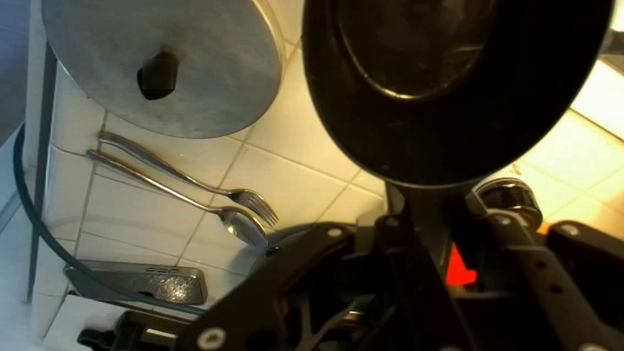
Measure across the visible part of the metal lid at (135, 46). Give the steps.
Real size ≈ 15.4 cm
Edge pixels: (51, 46), (283, 46)
Size in pixels = 283 − 51 = 232 px
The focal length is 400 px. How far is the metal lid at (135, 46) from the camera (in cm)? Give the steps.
Distance = focal length × real size / size in pixels = 400 × 15.4 / 232 = 26.6 cm
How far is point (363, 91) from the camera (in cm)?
16.1
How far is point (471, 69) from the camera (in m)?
0.16
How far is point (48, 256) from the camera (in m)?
0.49
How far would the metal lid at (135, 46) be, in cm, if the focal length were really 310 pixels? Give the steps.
Distance = focal length × real size / size in pixels = 310 × 15.4 / 232 = 20.6 cm
